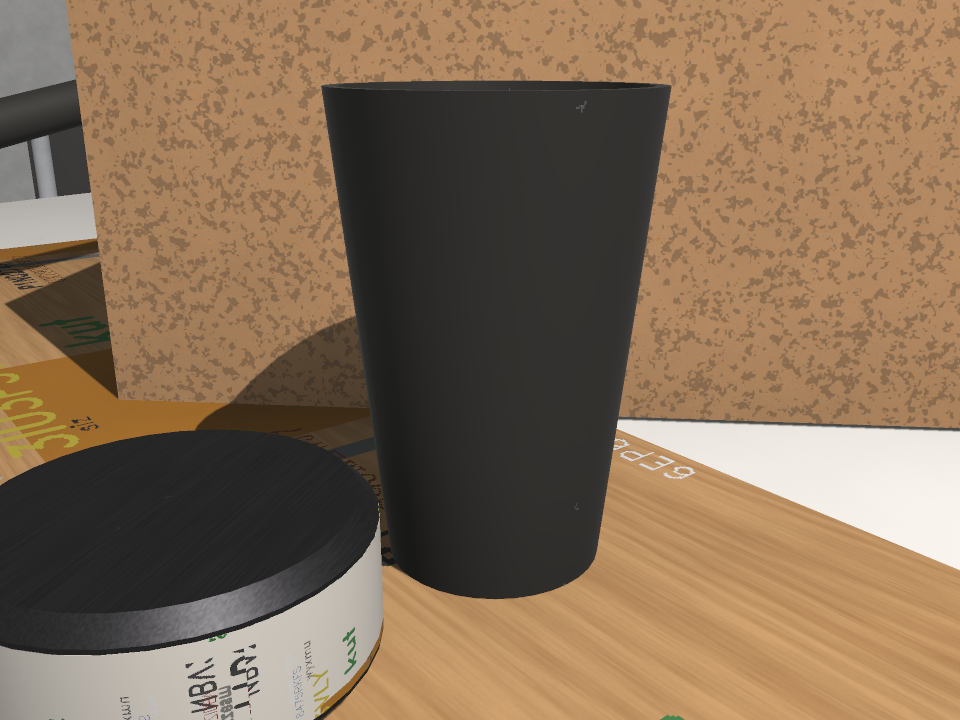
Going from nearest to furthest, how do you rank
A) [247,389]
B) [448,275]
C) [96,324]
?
[448,275], [247,389], [96,324]

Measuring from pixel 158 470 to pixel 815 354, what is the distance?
215mm

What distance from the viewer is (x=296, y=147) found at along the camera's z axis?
0.303m

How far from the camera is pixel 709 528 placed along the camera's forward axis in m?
0.246

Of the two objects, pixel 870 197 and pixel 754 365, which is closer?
pixel 870 197

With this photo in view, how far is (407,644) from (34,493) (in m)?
0.084

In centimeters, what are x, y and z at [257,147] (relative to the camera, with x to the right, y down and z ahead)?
(-7.4, -7.1, 30.5)

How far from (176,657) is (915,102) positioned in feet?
0.851

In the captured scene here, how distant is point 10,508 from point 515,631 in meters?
0.107

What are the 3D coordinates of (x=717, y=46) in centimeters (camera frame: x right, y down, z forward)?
(7.3, -9.6, 28.2)

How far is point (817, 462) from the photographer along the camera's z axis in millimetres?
290

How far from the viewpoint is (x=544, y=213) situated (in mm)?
178

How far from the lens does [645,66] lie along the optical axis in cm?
28.5

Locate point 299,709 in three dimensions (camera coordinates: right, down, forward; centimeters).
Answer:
(-3.2, 6.3, 16.5)

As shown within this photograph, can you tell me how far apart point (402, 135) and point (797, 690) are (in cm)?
13.4

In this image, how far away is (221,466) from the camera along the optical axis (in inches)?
7.91

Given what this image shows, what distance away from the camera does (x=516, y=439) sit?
0.197m

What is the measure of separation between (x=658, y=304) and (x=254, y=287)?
140mm

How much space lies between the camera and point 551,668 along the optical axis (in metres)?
0.190

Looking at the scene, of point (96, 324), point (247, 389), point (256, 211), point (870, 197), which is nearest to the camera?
point (870, 197)

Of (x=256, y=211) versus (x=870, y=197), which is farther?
(x=256, y=211)

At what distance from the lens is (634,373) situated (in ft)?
1.040
